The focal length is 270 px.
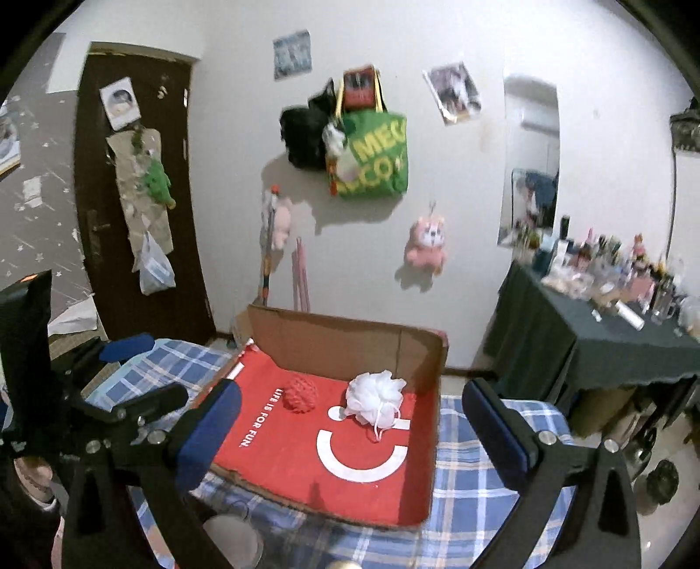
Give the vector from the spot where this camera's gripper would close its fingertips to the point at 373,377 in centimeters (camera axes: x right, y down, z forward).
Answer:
(3.5, 7.9, 28.1)

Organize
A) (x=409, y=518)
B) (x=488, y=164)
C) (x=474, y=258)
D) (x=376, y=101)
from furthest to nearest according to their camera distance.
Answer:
(x=474, y=258) → (x=488, y=164) → (x=376, y=101) → (x=409, y=518)

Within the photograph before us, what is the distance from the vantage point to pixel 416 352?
0.42m

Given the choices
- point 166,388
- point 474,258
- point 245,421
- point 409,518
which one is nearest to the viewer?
point 166,388

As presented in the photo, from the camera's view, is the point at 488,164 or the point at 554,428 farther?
the point at 488,164

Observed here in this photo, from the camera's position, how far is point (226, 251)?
151.0 centimetres

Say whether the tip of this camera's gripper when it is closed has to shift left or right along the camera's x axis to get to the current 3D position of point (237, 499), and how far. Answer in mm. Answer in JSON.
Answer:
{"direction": "left", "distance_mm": 154}

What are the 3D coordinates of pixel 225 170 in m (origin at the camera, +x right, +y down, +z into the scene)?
(-0.710, -0.755, 1.271)

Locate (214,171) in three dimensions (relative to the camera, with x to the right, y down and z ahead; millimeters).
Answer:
(-802, -777, 1287)

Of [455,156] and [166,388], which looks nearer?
[166,388]

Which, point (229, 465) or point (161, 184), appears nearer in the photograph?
point (229, 465)

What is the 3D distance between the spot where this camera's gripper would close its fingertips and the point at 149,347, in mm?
211

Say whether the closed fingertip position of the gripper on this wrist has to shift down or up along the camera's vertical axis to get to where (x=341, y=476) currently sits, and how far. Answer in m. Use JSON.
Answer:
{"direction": "down", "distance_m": 0.203}

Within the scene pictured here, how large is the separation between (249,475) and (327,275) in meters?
1.18

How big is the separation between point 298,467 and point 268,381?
0.20m

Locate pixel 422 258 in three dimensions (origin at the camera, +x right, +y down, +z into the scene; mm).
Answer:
(317, -203, 1151)

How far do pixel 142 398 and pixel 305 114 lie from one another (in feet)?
3.60

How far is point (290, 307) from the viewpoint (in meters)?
1.56

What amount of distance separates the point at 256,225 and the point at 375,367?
47.85 inches

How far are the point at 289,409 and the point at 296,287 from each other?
1.11m

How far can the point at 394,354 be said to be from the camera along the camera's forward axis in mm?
436

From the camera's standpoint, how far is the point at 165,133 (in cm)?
102.4

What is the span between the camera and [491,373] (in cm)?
141.1

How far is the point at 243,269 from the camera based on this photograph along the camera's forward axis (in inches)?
60.54

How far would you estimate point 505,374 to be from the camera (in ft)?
3.44

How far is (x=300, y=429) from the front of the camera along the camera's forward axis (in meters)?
0.39

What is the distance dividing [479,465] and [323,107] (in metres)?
1.29
